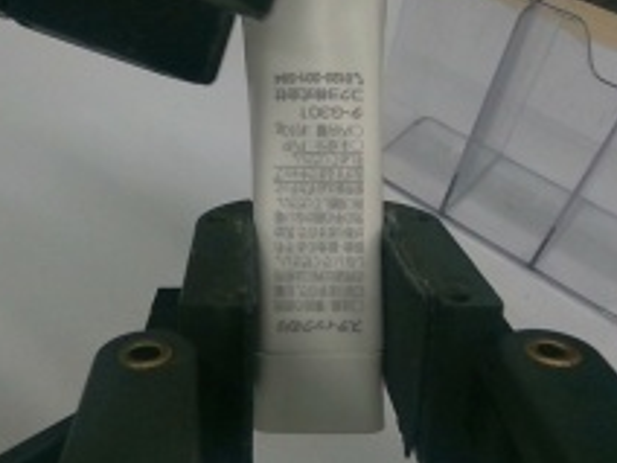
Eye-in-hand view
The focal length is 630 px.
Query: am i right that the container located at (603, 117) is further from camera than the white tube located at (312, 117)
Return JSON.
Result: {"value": true}
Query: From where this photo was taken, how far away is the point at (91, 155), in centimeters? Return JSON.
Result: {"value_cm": 27.2}
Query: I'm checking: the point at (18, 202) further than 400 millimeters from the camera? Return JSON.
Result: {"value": false}
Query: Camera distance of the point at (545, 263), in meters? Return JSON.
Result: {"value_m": 0.255}
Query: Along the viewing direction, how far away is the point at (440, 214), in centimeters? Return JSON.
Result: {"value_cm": 27.7}
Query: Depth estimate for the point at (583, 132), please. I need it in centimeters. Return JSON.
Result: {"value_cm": 21.4}
